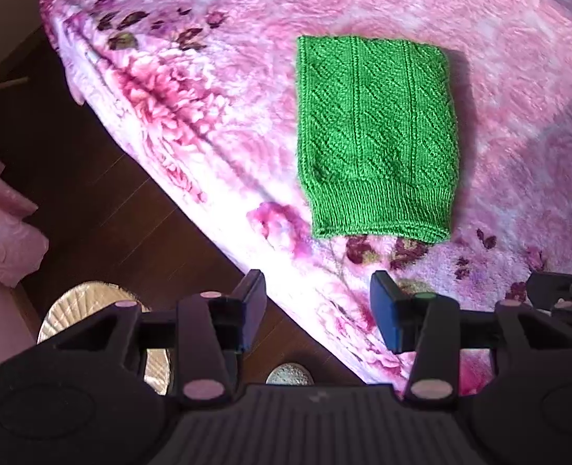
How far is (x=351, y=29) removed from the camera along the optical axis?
0.548m

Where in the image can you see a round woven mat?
(86, 311)

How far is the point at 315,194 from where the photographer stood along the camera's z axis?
0.425 metres

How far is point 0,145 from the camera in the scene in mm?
1164

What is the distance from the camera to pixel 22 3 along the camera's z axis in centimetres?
112.9

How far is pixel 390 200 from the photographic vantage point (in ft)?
1.339

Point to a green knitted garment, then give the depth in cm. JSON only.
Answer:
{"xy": [376, 136], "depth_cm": 42.5}

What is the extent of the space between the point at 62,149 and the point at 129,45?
74.6 cm

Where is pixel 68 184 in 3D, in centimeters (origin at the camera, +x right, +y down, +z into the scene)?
(-69.2, -13.0, 108.6)

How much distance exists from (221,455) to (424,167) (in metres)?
0.416

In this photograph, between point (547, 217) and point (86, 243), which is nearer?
point (547, 217)

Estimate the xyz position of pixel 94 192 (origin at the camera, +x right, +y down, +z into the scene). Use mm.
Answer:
(-582, -105, 1071)

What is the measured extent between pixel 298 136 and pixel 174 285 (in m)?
0.653

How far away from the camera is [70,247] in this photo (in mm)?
1025

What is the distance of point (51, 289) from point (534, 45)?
1.321 metres

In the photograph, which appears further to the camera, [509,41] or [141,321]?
[509,41]

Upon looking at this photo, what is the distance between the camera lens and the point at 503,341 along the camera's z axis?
0.074 meters

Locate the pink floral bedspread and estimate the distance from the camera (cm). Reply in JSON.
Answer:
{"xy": [561, 143], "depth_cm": 45.0}

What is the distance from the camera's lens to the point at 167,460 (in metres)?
0.047

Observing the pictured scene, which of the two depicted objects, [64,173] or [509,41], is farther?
[64,173]
